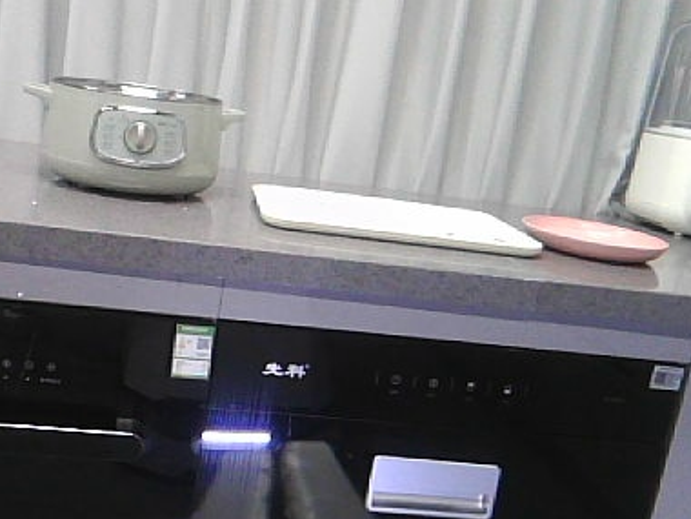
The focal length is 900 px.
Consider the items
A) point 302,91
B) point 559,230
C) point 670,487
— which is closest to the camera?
point 670,487

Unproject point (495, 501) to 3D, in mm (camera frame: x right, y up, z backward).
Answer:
(187, -304, -1148)

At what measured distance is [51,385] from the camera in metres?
0.996

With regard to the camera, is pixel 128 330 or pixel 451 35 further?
pixel 451 35

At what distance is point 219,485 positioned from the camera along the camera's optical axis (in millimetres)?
100

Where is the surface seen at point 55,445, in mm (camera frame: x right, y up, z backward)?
(-329, -210, -995)

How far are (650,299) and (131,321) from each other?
0.608m

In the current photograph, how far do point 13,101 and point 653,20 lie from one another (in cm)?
114.1

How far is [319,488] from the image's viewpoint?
101 mm

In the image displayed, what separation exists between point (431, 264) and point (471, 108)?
2.293 ft

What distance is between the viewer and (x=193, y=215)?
111.5 centimetres

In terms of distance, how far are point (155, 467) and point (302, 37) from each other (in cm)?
82.3

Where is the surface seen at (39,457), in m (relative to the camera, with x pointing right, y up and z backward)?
(-0.351, -0.228, -1.006)

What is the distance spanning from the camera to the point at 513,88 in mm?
1653

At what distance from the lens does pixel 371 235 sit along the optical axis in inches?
45.31

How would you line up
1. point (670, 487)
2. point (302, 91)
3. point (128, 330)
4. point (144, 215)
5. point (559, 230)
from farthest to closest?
1. point (302, 91)
2. point (559, 230)
3. point (670, 487)
4. point (144, 215)
5. point (128, 330)

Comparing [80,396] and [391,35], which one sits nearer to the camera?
[80,396]

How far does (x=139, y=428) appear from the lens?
1.026m

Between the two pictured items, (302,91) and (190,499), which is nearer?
(190,499)

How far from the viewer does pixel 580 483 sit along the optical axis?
116.4 centimetres

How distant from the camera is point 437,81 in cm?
164.1

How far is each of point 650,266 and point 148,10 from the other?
0.906m

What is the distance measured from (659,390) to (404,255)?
1.191ft
